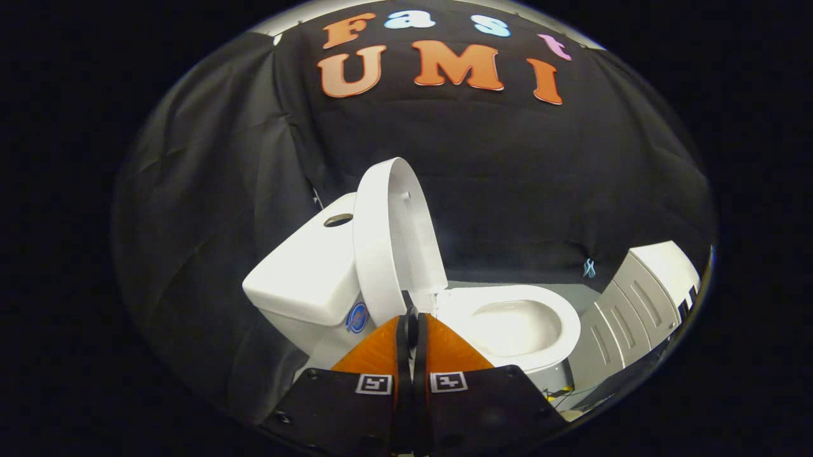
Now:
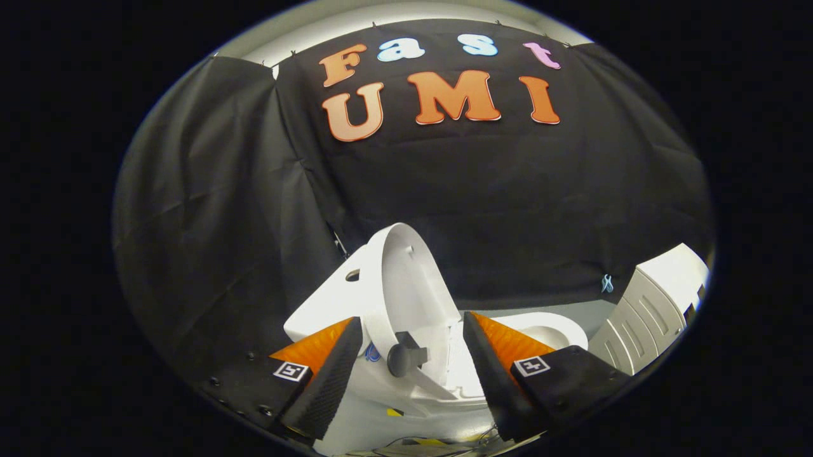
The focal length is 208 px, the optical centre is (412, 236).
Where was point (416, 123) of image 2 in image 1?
[414, 83]
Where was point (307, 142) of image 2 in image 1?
[295, 98]
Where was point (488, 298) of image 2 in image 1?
[468, 269]
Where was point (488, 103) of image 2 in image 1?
[492, 75]
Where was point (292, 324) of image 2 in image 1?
[253, 281]
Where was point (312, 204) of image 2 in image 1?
[292, 160]
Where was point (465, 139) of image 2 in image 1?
[463, 103]
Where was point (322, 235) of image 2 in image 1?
[300, 191]
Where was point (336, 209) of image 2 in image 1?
[316, 166]
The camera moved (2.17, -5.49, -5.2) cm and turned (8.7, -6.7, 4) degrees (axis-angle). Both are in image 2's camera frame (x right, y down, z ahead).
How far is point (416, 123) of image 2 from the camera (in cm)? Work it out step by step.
Match in image 1: (414, 83)
Lens distortion: too large to triangulate
Depth ≈ 78.2 cm
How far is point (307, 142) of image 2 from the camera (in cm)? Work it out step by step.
Match in image 1: (295, 98)
Lens distortion: too large to triangulate
Depth ≈ 88.5 cm
